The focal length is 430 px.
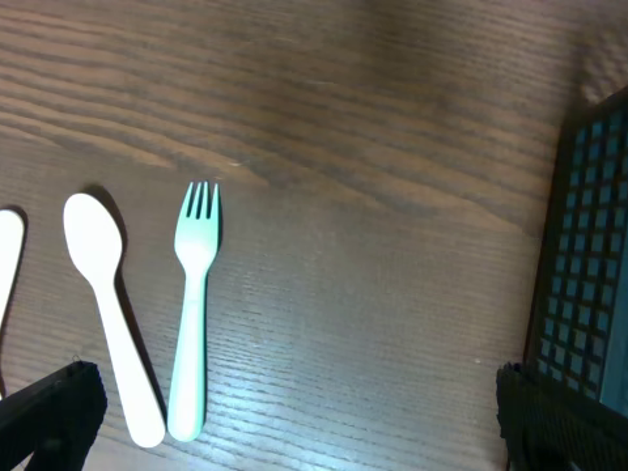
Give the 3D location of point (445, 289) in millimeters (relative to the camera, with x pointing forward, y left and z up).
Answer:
(268, -81, -34)

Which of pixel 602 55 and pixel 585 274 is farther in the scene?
pixel 602 55

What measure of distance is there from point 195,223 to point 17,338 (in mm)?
138

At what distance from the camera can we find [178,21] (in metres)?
0.264

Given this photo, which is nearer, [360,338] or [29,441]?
[29,441]

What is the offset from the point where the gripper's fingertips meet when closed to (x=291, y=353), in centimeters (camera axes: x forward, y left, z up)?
(17.0, 0.9, -4.0)

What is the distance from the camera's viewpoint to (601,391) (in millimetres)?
189

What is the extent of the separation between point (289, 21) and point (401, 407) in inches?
9.90

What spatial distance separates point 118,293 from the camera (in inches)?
10.31

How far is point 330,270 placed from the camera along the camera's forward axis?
0.266 m

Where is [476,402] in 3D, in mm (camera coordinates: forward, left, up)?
(268, -101, -104)

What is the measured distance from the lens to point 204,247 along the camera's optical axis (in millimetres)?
254

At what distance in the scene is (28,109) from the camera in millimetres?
261

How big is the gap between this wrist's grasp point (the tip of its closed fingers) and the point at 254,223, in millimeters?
177

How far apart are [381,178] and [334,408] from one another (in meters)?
0.147

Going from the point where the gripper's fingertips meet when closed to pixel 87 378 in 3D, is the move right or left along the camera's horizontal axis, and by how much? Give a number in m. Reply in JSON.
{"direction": "left", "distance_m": 0.044}

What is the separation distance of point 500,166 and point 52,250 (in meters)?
0.286

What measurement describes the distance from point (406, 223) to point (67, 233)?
8.22 inches

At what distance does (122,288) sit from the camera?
10.31 inches

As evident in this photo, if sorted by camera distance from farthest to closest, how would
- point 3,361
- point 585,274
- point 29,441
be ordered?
point 3,361
point 585,274
point 29,441

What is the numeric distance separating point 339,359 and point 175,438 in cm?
11.5

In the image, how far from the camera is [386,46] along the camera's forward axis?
26.7 centimetres

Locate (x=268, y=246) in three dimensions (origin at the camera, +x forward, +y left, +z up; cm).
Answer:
(26.5, 2.8, -0.7)

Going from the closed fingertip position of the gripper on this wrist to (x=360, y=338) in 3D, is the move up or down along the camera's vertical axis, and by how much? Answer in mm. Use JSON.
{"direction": "down", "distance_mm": 30}

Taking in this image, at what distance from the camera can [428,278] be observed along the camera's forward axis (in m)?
0.267

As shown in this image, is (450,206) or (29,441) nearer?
(29,441)

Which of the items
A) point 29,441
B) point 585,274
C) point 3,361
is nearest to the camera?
point 29,441
